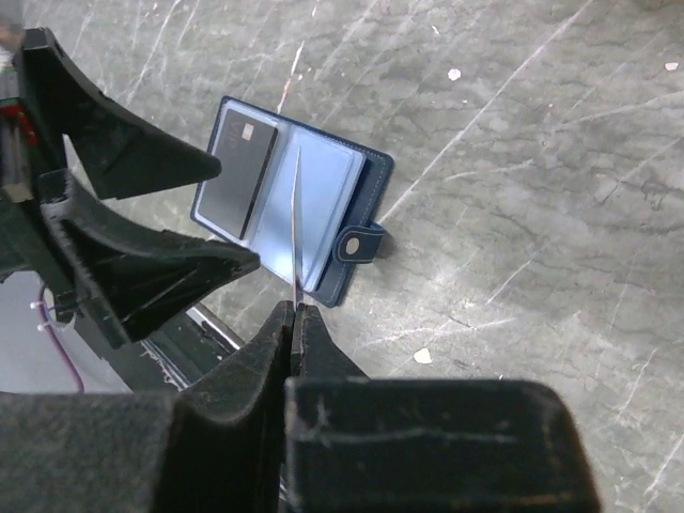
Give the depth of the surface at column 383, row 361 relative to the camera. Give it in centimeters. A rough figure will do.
29 cm.
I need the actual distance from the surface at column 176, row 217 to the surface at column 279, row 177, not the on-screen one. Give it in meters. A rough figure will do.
0.13 m.
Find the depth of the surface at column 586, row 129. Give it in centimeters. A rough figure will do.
22 cm.
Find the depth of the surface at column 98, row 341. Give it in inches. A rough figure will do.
18 in.
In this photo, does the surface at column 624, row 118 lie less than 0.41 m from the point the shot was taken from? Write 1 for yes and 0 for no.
1
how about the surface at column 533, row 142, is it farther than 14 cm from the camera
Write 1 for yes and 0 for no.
1
